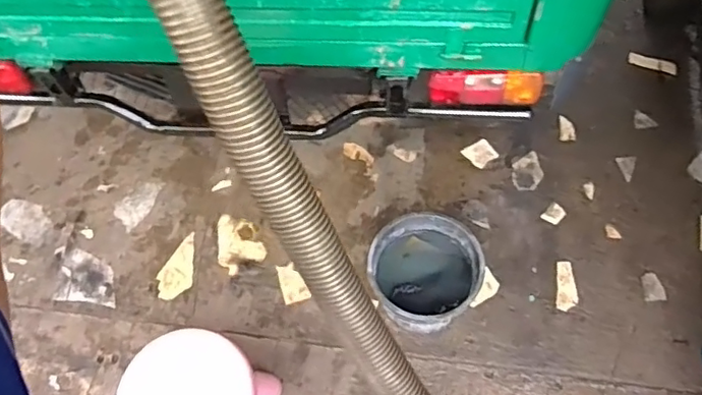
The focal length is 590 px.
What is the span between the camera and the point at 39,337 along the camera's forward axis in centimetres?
156.5

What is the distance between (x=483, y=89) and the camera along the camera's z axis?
45.14 inches

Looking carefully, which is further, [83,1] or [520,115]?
[520,115]

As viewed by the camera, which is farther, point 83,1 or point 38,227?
point 38,227

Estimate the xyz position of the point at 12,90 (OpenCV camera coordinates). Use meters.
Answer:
(-0.688, -0.218, 1.206)

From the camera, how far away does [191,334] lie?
1.272 metres

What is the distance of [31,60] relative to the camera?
1138mm

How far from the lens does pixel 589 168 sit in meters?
1.738

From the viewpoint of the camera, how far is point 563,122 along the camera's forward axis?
1.805 m

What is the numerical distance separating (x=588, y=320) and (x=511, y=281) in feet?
0.697

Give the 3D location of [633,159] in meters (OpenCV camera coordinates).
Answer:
(0.827, -0.112, 1.737)

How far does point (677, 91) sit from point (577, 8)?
1021 millimetres

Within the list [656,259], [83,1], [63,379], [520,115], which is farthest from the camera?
[656,259]

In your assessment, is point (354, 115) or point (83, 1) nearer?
point (83, 1)

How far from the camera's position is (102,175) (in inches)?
70.72

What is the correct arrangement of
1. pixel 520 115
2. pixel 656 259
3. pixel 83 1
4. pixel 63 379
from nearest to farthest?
pixel 83 1, pixel 520 115, pixel 63 379, pixel 656 259

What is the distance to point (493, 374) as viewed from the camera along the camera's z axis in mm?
1482

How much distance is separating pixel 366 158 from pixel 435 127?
0.766 ft

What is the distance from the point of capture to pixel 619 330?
1.508 m

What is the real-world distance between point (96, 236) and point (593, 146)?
147.4 centimetres

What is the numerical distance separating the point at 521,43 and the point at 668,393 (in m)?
0.976

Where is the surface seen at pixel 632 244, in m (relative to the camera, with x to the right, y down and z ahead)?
(0.767, 0.129, 1.617)

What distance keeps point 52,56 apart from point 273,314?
803 millimetres
